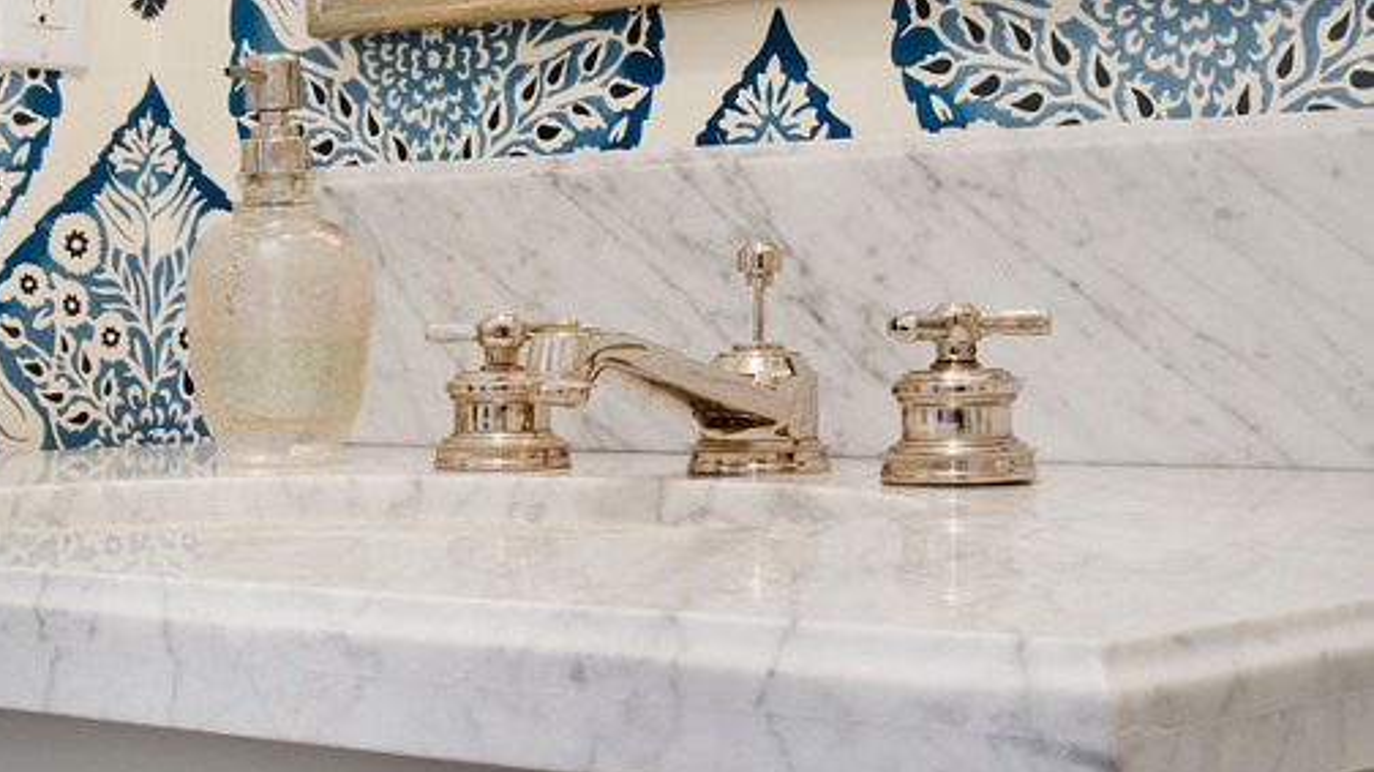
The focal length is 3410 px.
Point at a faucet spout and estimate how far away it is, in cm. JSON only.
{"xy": [652, 372], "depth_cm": 154.3}
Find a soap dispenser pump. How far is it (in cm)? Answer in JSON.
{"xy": [276, 293], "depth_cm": 166.5}
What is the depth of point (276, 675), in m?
1.110
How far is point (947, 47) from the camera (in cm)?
166.4
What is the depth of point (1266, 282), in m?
1.540
